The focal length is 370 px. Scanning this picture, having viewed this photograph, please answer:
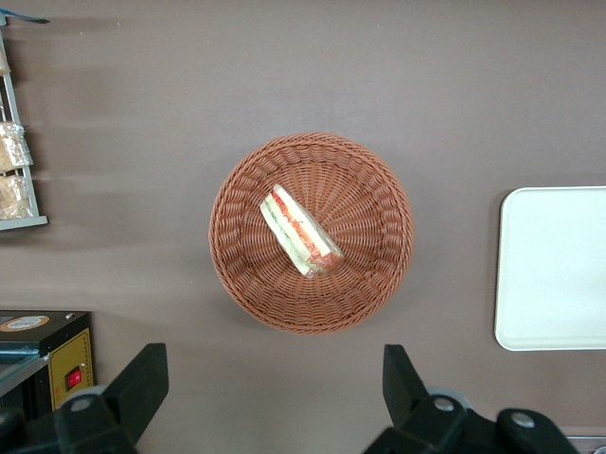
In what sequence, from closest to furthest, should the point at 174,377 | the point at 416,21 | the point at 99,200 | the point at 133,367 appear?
1. the point at 133,367
2. the point at 416,21
3. the point at 99,200
4. the point at 174,377

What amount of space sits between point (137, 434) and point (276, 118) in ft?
1.633

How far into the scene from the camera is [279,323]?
0.545 metres

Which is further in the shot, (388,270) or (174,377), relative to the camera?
(174,377)

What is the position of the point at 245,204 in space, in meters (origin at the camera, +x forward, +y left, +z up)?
(0.562, 0.091, 0.042)

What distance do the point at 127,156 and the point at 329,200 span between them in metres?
0.321

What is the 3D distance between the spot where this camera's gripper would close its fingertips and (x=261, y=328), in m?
0.459

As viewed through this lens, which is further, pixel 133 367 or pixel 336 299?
pixel 336 299

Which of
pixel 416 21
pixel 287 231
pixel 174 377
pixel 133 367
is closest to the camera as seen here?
pixel 133 367

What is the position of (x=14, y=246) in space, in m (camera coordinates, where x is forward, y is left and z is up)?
(0.593, 0.472, -0.023)

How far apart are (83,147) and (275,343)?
436mm

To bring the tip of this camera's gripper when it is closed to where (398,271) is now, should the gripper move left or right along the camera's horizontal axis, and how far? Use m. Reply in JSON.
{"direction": "right", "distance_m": 0.145}

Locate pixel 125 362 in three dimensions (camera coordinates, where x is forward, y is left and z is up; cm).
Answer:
(61.8, 30.5, -22.2)

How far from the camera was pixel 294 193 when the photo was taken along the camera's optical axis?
0.558m

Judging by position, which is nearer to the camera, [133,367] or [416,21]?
[133,367]

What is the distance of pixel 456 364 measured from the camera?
0.609 meters

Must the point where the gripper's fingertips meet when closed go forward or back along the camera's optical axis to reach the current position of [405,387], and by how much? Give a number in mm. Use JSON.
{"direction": "back", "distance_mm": 49}

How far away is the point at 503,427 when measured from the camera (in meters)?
0.094

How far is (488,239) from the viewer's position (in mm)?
579

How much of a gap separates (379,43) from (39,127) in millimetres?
535

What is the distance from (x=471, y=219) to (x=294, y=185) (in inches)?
11.13

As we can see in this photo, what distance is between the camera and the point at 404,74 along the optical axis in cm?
54.6

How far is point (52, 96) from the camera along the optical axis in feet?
1.834

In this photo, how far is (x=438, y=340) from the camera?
0.604 m

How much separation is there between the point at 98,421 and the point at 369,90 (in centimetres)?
54.6

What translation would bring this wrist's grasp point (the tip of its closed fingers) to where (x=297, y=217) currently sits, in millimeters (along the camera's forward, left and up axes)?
(325, -2, 72)

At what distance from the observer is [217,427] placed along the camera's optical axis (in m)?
0.632
